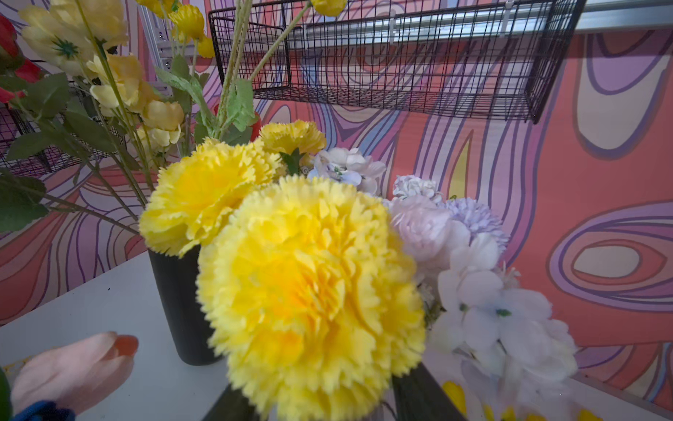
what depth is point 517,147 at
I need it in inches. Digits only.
14
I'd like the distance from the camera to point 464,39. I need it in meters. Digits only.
0.32
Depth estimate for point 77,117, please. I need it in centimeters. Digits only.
29
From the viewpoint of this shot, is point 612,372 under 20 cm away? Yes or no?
no
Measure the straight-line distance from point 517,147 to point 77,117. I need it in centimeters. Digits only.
59
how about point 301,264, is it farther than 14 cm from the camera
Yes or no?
no
